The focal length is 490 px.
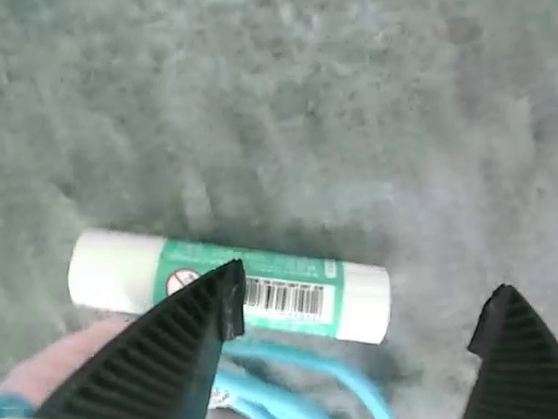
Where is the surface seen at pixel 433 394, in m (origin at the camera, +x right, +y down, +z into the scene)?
(0.047, 0.057, 0.152)

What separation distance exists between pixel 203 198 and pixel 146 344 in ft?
0.146

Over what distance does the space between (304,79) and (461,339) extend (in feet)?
0.287

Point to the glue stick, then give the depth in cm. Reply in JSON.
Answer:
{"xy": [288, 296], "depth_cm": 12.8}

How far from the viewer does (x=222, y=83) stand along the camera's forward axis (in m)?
0.117

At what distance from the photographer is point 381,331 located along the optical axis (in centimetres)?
13.0

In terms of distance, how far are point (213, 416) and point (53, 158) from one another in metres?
0.094

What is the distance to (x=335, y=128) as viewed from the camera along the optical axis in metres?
0.120

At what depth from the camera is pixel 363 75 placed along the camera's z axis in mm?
115

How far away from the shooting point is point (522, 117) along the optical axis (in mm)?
117

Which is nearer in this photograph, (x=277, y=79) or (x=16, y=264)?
(x=277, y=79)

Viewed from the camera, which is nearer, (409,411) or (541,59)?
(541,59)

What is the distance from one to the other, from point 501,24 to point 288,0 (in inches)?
1.88

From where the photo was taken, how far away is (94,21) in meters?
0.113

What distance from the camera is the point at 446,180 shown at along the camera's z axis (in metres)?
0.124

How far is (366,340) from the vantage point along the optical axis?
0.133 meters

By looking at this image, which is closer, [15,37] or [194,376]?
[194,376]

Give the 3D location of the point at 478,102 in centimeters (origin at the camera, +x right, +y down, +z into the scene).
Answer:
(4.7, -2.5, 11.6)
